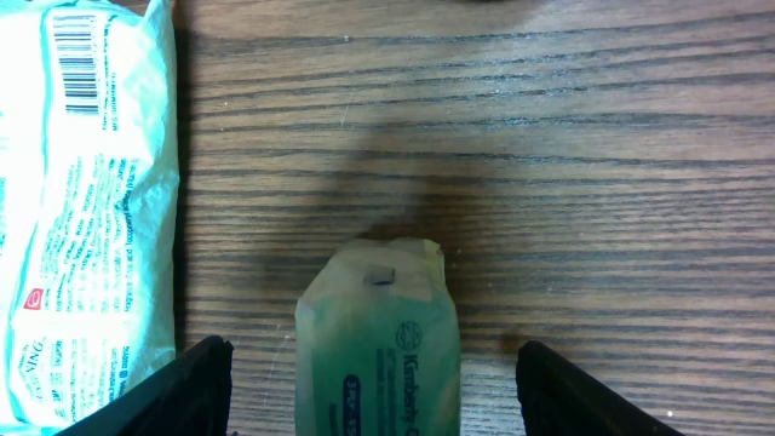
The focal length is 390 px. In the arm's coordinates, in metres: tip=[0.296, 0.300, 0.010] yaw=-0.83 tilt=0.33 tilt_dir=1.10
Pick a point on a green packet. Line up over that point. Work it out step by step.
Green packet: at (378, 334)
Going straight down, the gripper lands at: (391, 331)
Gap right in the image ≈ 0.003 m
Gap up in the image ≈ 0.021 m
Image right, in the arm's axes = (cos(yaw), sin(yaw)) = (cos(-0.83), sin(-0.83)) = (0.675, -0.738)
Image up, in the arm's axes = (-sin(yaw), cos(yaw)) = (0.738, 0.675)
Move = gap right × image right + gap up × image up = 0.003 × (0.675, -0.738) + 0.021 × (0.738, 0.675) = (0.018, 0.012) m
Goal = tip + move = (0.296, 0.300) + (0.018, 0.012) = (0.314, 0.312) m
Distance to move = √(0.018² + 0.012²) = 0.022 m
Already lined up (within 0.02 m)? 0.022 ≥ 0.02, so no
